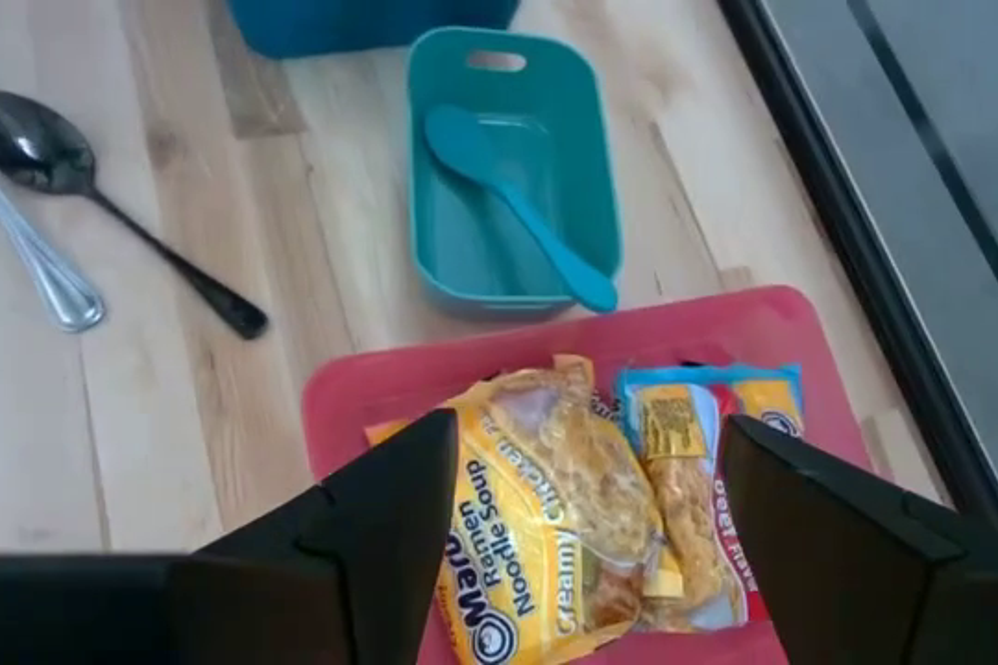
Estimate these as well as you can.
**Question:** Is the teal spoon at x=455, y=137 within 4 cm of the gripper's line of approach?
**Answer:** no

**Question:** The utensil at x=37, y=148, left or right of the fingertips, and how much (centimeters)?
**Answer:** 25.0 cm to the left

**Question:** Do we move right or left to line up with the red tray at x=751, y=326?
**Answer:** right

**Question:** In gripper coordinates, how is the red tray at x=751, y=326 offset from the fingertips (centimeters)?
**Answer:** 10.9 cm to the right, 5.7 cm down, 21.9 cm forward

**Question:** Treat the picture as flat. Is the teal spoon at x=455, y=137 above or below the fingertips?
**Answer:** above

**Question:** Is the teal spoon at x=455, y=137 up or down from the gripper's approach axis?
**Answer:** up

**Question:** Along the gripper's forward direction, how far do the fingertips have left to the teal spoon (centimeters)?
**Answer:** 27.9 cm

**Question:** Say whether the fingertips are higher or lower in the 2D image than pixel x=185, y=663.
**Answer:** higher

